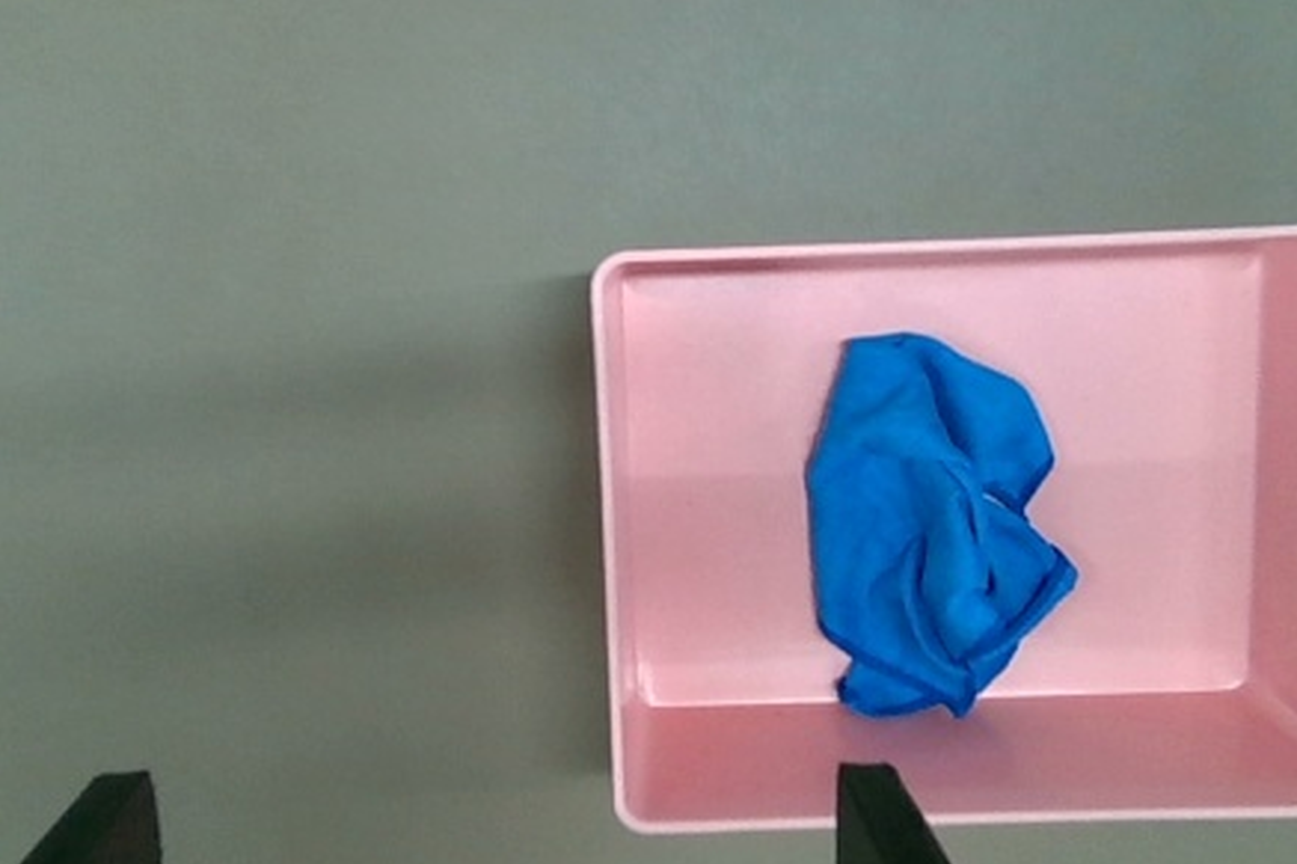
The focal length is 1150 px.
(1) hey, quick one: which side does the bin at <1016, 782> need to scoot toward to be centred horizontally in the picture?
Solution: Left.
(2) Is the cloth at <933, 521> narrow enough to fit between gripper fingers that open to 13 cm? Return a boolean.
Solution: True
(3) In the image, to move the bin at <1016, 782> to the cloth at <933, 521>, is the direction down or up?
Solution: Up.
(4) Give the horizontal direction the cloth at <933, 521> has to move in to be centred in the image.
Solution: Left.
